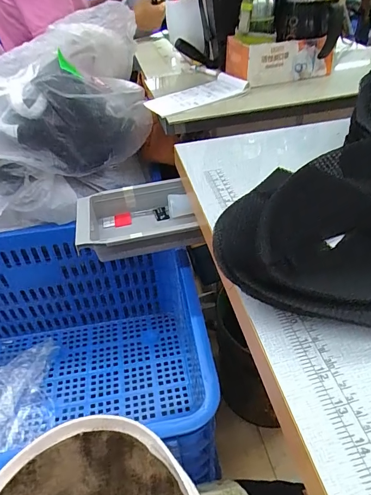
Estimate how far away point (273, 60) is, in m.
0.698
